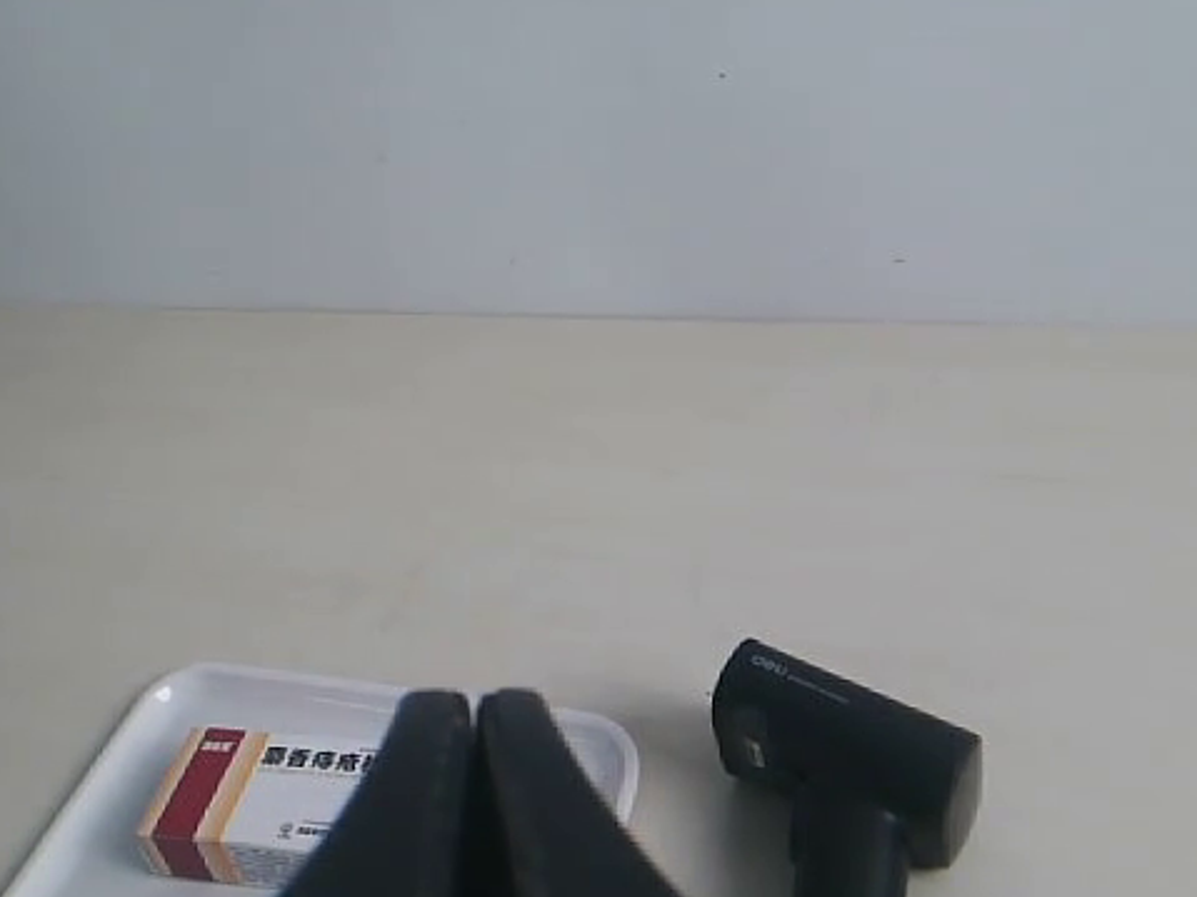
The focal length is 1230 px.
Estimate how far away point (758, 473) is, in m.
0.674
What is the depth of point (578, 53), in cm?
71.1
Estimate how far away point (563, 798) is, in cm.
9.4
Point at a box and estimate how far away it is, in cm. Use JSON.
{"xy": [246, 805], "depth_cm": 52.0}
